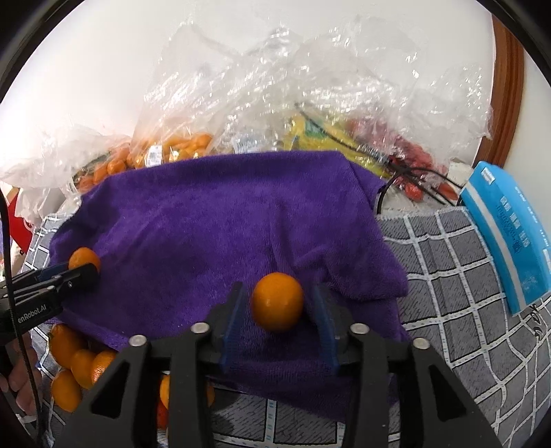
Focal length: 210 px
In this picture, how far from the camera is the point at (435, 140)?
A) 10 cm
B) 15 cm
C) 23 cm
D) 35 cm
C
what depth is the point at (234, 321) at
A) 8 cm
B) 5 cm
A
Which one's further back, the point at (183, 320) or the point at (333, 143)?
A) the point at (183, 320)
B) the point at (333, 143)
B
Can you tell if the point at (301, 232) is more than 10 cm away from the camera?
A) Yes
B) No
A
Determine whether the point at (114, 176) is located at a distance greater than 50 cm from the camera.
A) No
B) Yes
A
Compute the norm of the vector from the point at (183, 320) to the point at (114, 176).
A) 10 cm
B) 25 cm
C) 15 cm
B
